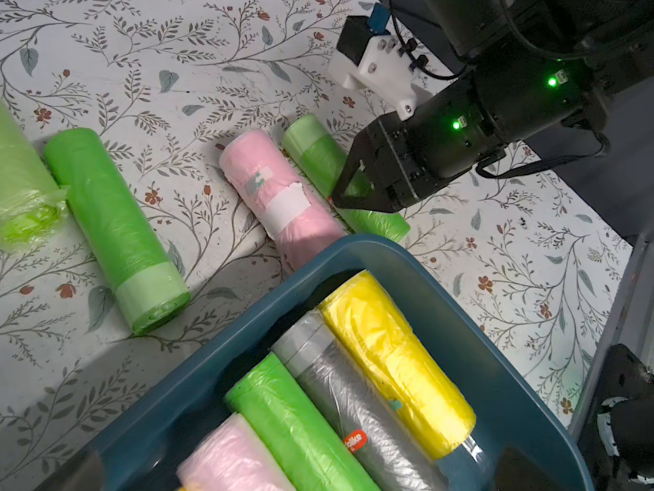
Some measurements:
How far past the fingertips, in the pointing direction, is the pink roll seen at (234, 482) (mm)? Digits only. 76
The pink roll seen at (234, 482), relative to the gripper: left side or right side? left
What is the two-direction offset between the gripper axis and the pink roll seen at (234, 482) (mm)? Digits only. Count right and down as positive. (-33, 119)
